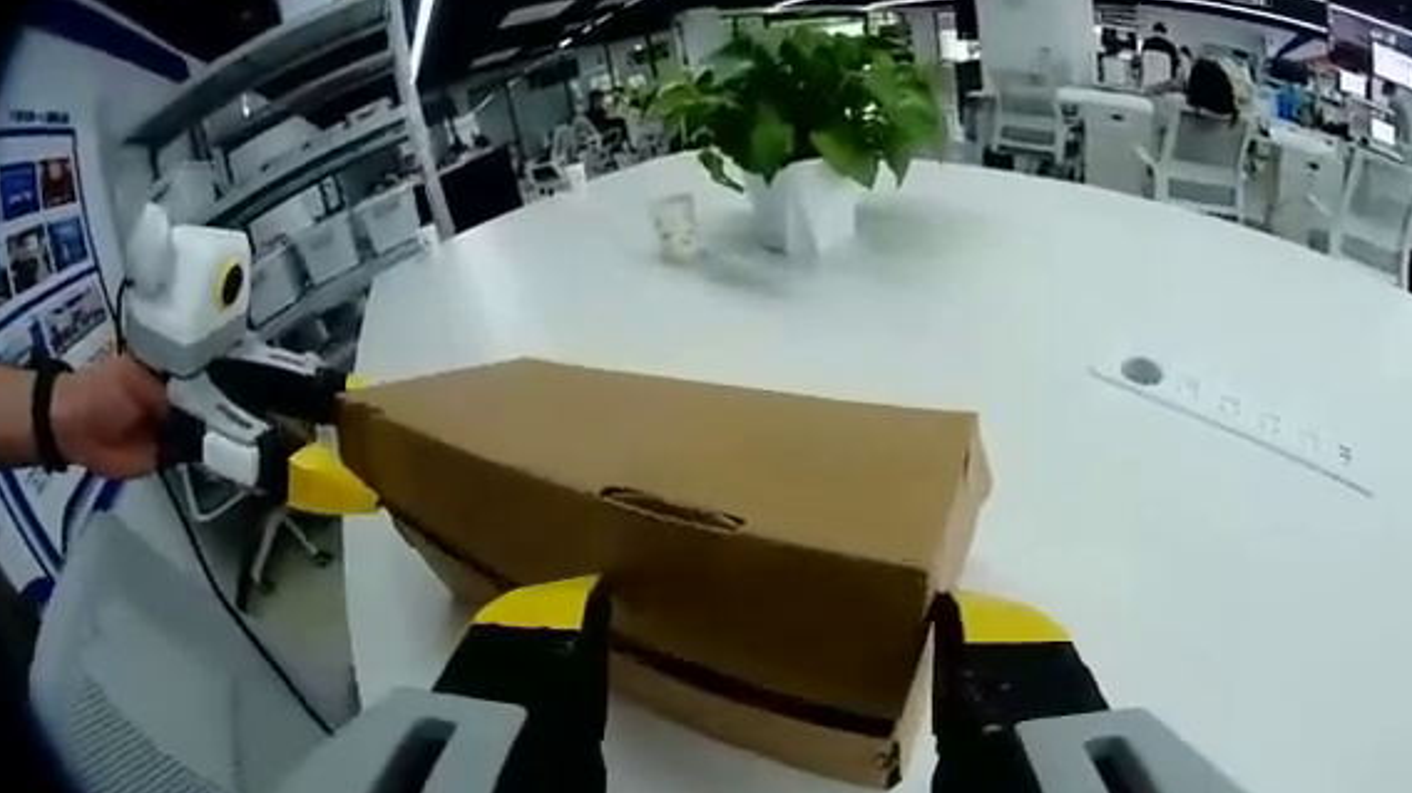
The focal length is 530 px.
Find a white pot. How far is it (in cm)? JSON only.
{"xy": [806, 205], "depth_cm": 64.4}
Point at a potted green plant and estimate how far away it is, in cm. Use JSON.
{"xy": [801, 105], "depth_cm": 56.1}
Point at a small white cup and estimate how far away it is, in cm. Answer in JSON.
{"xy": [674, 217], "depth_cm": 72.2}
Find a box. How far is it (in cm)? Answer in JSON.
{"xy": [774, 538], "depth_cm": 9.8}
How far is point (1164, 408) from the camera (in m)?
0.319
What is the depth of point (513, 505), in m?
0.133
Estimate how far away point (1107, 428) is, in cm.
31.8
